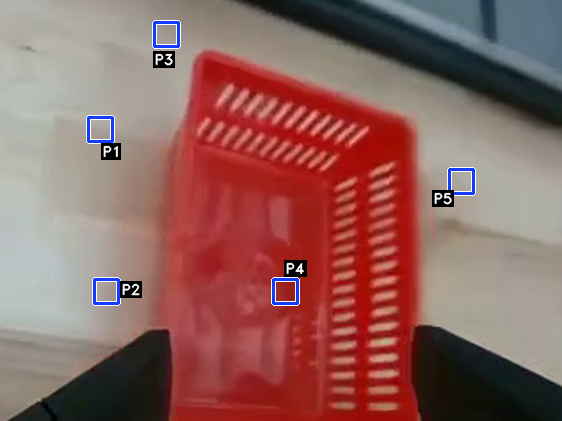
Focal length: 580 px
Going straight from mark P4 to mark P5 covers 0.155 metres.
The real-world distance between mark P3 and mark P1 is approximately 0.066 metres.
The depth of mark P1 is 0.265 metres.
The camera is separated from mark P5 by 0.377 metres.
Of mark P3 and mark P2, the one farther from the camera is mark P3.
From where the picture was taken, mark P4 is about 0.287 metres away.
